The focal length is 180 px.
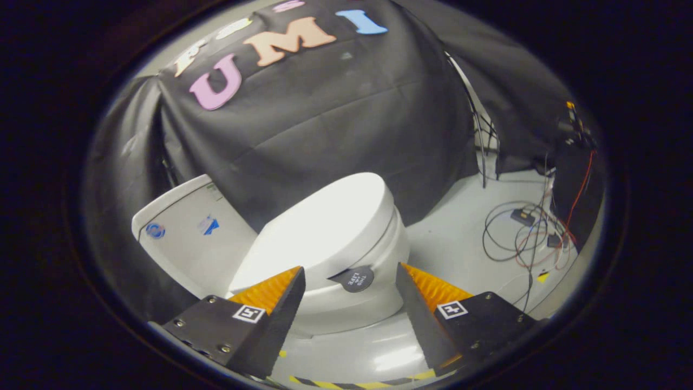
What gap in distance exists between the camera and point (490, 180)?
0.84m

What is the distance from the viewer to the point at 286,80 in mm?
532

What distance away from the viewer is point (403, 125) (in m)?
0.66

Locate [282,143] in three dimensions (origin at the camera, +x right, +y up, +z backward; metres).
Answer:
(-0.287, 0.281, -0.669)

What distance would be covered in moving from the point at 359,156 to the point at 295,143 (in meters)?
0.28

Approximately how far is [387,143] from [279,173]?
0.49m

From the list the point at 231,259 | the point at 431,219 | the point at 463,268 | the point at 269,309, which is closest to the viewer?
the point at 269,309

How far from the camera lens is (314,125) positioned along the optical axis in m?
0.65

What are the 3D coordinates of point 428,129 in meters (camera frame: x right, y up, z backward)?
(0.343, 0.370, -0.671)

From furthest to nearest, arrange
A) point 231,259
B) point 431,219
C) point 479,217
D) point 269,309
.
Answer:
point 431,219 > point 479,217 > point 231,259 > point 269,309

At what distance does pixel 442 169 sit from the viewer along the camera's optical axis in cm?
77.8

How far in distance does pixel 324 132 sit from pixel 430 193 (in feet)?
1.95

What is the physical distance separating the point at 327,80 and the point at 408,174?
59.4 centimetres

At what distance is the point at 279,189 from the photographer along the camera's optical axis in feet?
2.51

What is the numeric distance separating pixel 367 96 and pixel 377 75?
13.1 centimetres

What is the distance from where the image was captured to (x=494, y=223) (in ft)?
1.86

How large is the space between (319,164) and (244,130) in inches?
15.37

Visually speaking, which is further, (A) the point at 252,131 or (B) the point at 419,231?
(B) the point at 419,231

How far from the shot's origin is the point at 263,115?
600mm

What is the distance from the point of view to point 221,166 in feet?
2.23

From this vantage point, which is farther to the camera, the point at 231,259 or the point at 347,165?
the point at 347,165

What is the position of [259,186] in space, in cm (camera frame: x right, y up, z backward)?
(-42.9, 8.6, -74.9)

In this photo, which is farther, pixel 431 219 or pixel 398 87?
pixel 431 219
